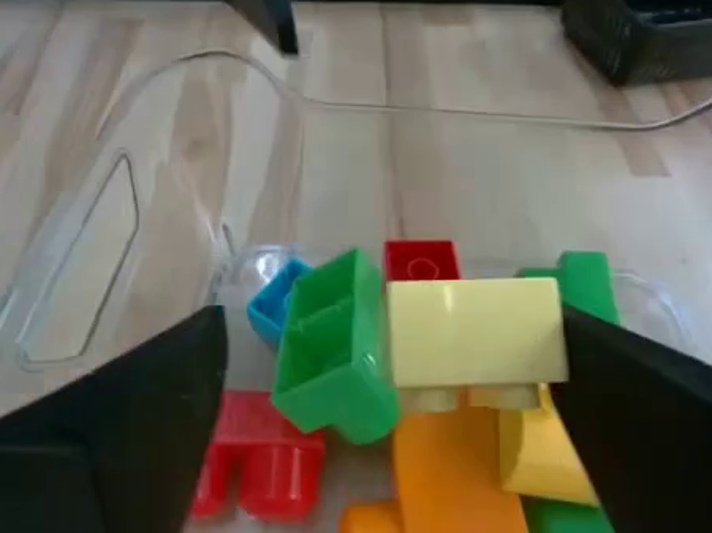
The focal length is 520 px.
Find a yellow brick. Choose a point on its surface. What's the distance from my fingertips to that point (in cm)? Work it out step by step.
Where the fingertips would meet: pixel (394, 334), depth ~ 10.9 cm
Yellow brick: pixel (477, 328), depth ~ 9.3 cm
Forward = object depth - fingertip depth = 9.3 - 10.9 = -1.6 cm
Right of the fingertips ~ 1.3 cm
Down from the fingertips ~ -0.4 cm
Total distance = sqrt(forward**2 + right**2 + down**2) = sqrt((-1.6)**2 + 1.3**2 + (-0.4)**2) = 2.1 cm
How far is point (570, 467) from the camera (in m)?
0.163
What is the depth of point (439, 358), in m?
0.092
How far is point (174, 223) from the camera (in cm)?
27.8
